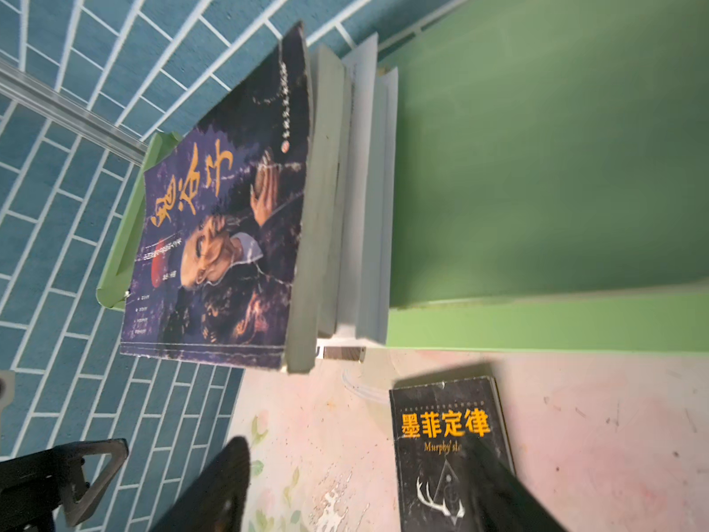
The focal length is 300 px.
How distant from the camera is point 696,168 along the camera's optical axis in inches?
4.40

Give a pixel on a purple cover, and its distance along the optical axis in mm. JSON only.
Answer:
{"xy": [228, 240], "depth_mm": 159}

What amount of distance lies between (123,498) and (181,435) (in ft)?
0.43

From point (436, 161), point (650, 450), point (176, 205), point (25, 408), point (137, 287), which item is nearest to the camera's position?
point (436, 161)

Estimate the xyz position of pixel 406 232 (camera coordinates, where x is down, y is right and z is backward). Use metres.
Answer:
(-0.018, 0.031, -0.179)

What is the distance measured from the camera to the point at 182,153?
0.736 feet

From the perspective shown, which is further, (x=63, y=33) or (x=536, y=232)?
(x=63, y=33)

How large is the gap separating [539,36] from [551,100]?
0.04 meters

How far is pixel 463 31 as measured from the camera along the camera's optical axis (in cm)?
20.4

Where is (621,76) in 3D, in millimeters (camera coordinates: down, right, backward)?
(-78, 117, -137)

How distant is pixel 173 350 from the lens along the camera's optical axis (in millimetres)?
174

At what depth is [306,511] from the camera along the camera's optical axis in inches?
18.62

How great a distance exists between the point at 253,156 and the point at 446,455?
0.38 metres

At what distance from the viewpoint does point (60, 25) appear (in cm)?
36.9

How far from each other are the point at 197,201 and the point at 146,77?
0.36 m

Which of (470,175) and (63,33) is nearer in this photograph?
(470,175)

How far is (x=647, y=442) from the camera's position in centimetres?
28.0

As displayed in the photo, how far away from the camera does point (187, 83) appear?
0.41 m
